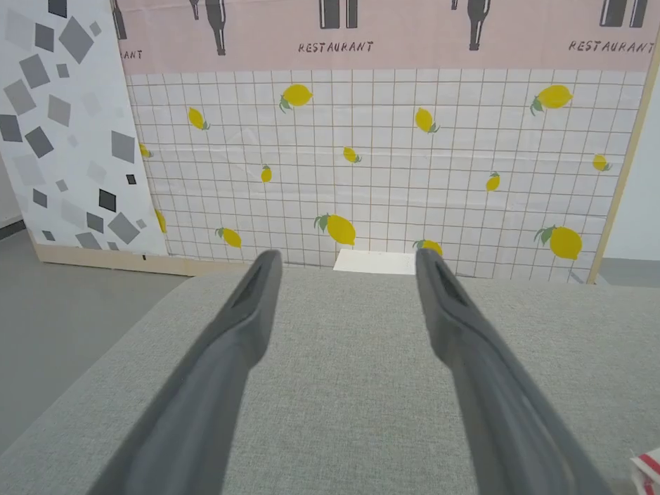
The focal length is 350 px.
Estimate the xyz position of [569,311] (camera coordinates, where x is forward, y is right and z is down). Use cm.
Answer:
(36.5, 25.9, 7.0)

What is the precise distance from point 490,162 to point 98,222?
1202 millimetres

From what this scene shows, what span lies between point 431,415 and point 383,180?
709 mm

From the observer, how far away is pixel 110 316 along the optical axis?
1005 mm

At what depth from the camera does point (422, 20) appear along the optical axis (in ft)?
2.372

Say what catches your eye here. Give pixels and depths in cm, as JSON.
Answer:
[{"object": "lemon-patterned panel", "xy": [379, 157], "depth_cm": 87.0}]

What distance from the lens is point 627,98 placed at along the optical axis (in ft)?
2.335

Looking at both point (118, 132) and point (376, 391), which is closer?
point (376, 391)

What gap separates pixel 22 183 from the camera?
1.118 m

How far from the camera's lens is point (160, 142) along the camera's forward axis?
96.1 cm

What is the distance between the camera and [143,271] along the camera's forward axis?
119.4cm

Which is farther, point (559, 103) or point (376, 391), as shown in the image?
point (559, 103)

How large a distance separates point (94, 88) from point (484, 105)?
1.024 m

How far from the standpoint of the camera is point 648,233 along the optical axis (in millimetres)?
992

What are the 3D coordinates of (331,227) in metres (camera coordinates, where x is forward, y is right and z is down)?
(0.983, 0.003, -0.059)

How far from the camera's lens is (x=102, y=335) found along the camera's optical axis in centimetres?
93.8

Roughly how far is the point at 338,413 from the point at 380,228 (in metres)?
0.727

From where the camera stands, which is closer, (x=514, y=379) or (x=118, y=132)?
(x=514, y=379)
